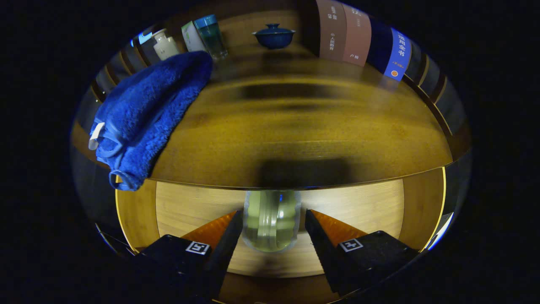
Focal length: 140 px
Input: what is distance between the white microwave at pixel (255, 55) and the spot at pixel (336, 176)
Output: This image doesn't seem to have a white microwave in it.
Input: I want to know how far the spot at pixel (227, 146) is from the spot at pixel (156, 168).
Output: It's about 8 cm.
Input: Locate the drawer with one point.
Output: (363, 202)
